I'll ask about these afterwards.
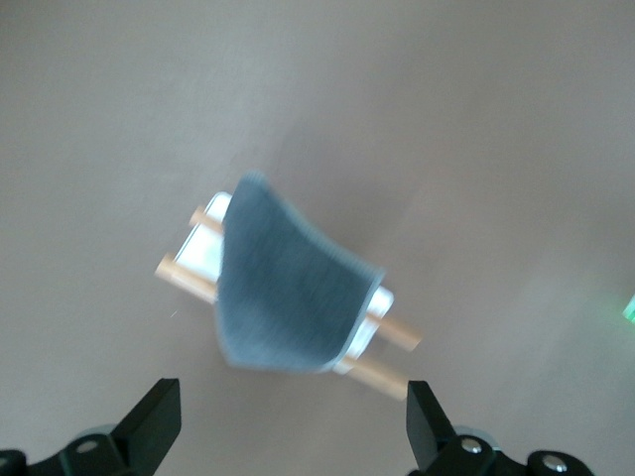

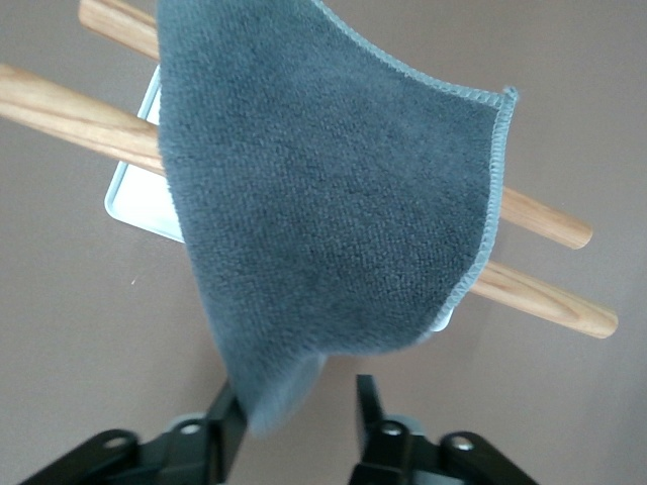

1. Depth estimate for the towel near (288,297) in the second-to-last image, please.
29.8 cm.
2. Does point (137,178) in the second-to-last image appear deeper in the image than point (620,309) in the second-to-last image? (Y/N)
N.
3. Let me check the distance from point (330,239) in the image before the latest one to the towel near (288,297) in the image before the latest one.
It comes to 15.6 cm.
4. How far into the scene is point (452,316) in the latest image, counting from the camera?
28.9 cm or so.
